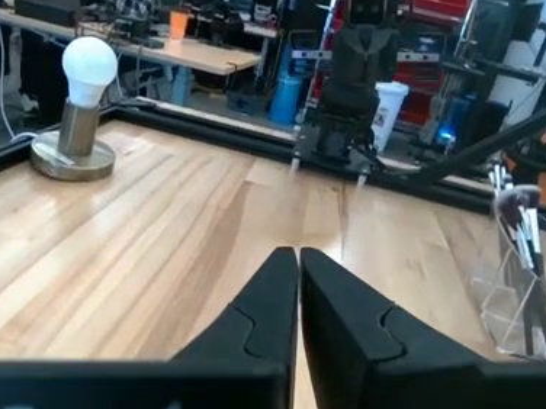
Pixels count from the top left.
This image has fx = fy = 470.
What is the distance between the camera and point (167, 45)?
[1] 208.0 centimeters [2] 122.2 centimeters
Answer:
1
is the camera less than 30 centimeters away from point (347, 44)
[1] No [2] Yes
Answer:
1
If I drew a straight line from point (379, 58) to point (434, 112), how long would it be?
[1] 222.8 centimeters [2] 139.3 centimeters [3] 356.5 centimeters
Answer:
3
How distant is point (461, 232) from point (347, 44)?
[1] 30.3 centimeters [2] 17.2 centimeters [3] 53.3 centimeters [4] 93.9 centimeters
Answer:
1
